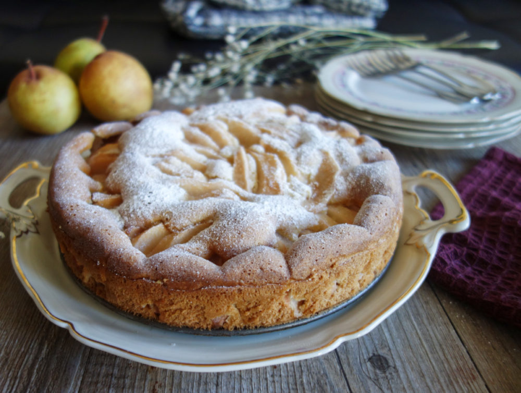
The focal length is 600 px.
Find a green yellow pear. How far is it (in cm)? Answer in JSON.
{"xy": [115, 86], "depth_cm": 59.4}
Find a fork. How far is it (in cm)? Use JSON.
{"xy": [400, 65], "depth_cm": 64.7}
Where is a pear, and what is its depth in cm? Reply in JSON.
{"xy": [44, 99], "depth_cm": 57.7}
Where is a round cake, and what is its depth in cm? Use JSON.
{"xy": [225, 213], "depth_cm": 39.6}
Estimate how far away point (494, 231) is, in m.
0.458
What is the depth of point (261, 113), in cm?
49.3
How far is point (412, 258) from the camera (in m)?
0.419
